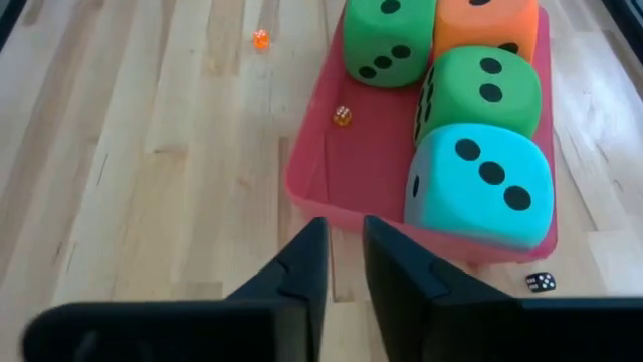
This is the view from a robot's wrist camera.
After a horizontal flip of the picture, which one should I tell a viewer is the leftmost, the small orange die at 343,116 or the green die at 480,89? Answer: The green die
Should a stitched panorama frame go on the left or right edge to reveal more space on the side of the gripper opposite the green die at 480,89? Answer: Left
